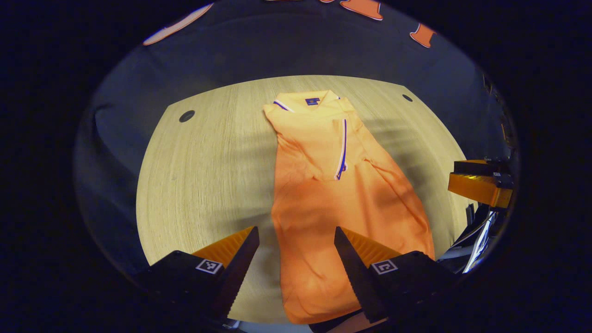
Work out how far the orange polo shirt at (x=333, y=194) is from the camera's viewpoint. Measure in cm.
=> ~24.1 cm
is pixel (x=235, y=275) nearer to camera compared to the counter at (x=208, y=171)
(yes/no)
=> Yes
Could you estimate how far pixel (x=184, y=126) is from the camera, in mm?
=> ~323 mm
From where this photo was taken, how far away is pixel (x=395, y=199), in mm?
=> ~234 mm
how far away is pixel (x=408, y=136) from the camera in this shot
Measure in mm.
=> ~327 mm
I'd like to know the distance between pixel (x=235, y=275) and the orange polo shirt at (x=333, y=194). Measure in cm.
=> ~20.2 cm
